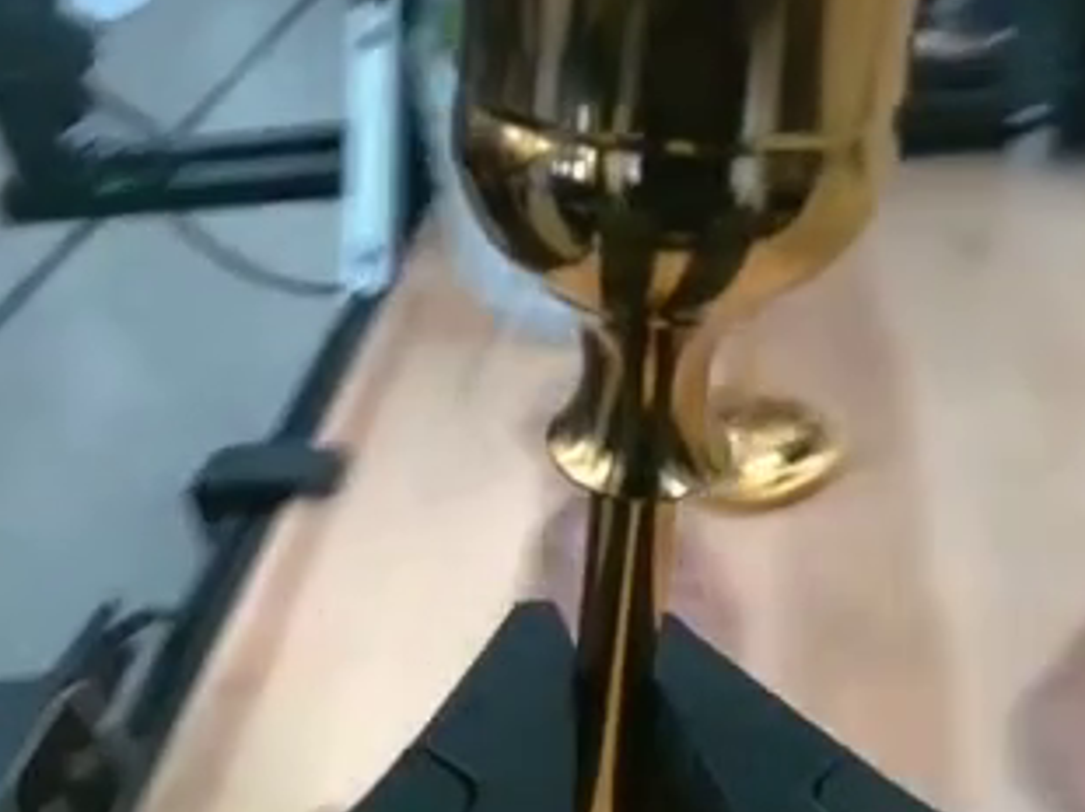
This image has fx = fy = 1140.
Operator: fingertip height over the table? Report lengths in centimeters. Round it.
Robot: About 18 cm
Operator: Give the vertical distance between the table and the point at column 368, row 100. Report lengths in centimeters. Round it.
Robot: About 7 cm
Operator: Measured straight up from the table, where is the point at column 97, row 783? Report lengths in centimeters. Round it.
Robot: About 2 cm
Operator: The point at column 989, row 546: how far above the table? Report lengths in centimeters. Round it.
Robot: About 0 cm
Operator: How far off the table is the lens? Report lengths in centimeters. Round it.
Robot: About 26 cm
